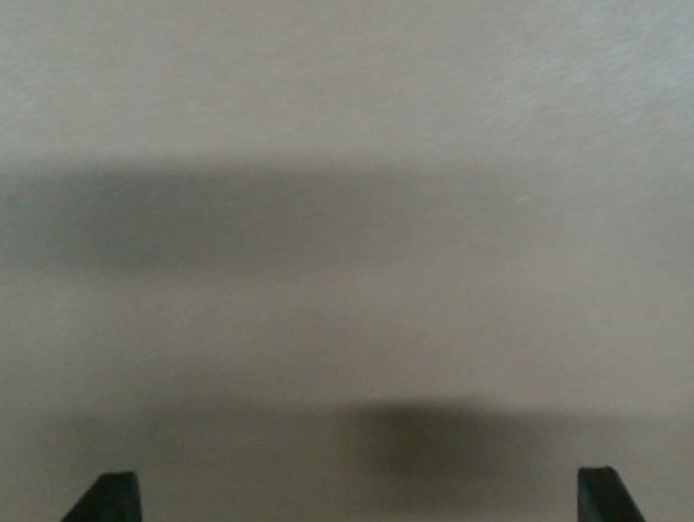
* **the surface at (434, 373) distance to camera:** 0.21 m
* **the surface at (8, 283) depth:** 0.22 m
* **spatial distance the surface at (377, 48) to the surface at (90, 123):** 0.08 m
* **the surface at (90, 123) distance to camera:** 0.21 m
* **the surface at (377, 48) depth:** 0.19 m
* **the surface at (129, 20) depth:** 0.20 m
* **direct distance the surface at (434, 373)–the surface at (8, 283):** 0.12 m
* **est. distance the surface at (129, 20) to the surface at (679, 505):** 0.20 m
